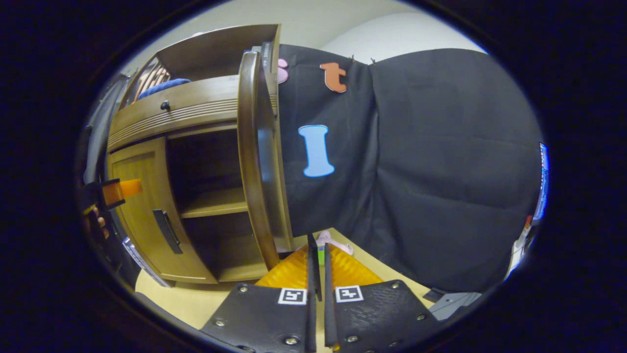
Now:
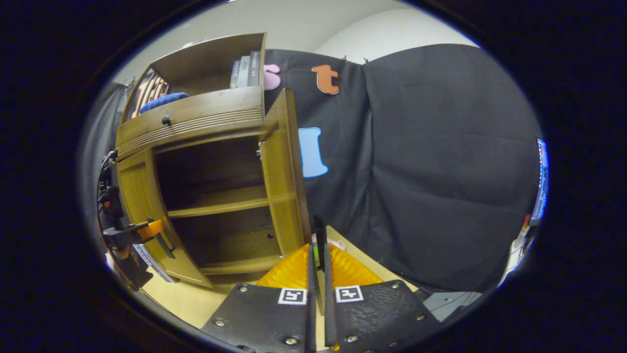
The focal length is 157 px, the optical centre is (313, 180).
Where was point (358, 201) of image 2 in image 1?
[362, 202]
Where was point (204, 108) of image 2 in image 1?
[209, 93]
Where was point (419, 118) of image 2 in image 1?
[426, 120]
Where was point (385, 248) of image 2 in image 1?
[387, 250]
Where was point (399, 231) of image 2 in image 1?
[403, 233]
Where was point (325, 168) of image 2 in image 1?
[331, 168]
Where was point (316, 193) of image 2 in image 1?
[321, 193]
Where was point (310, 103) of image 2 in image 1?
[317, 100]
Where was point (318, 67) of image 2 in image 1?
[326, 65]
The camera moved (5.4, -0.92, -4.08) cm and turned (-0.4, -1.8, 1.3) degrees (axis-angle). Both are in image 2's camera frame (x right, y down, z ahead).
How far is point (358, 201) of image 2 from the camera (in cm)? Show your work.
In image 1: (362, 202)
Lens distortion: small
With the camera's turn undone = (362, 202) rotated by (0.4, 1.8, -1.3) degrees = (368, 200)
Parallax in x = 368 - 358 = 10 px
Pixels from centre = 368 - 313 = 55 px
Depth = (focal length * move right - pixels from centre * move ahead) / parallax = (157 * 5.4 - 55 * (-4.08)) / 10 = (847.8 - (-224.4)) / 10 = 1072.2 / 10 = 107.2 cm
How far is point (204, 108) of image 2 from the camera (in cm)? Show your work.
In image 1: (209, 93)
Lens distortion: too large to triangulate
Depth ~ 30.3 cm
